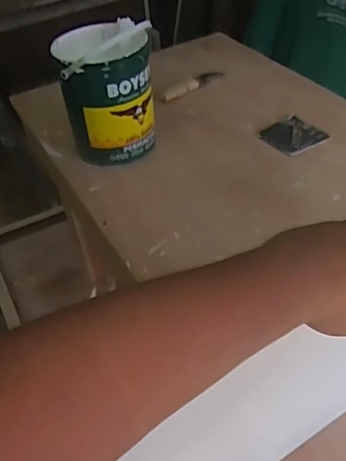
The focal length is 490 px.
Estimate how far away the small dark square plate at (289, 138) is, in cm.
95.2
